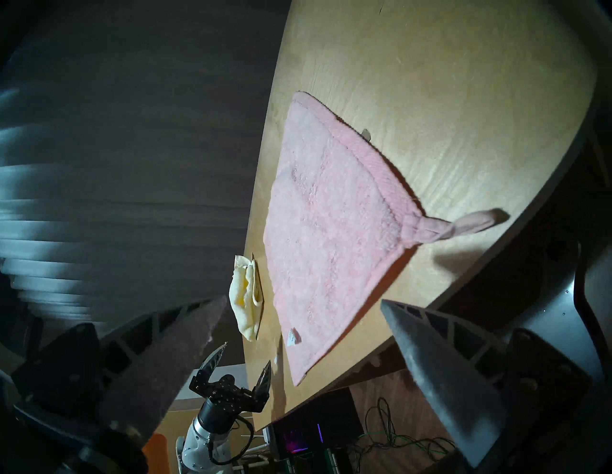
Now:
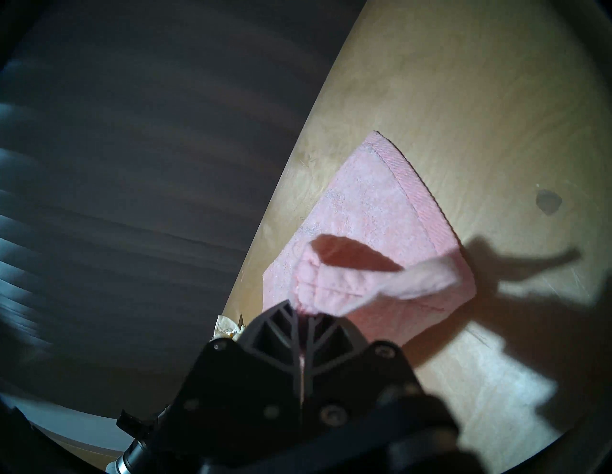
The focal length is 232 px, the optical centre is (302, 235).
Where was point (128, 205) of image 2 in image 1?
[151, 187]
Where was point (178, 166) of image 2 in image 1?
[185, 144]
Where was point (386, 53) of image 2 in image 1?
[305, 29]
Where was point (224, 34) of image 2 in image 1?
[196, 20]
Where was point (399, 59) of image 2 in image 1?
[310, 35]
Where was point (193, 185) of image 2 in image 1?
[201, 158]
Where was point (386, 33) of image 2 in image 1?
[306, 10]
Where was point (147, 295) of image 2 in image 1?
[185, 261]
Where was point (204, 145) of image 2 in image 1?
[202, 121]
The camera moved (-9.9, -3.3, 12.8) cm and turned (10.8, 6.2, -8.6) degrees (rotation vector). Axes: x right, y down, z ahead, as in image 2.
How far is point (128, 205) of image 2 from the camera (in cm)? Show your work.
Match in image 1: (151, 187)
Lens distortion: too large to triangulate
Estimated depth ≈ 100.6 cm
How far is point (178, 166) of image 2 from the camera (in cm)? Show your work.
Match in image 1: (185, 144)
Lens distortion: too large to triangulate
Estimated depth ≈ 96.0 cm
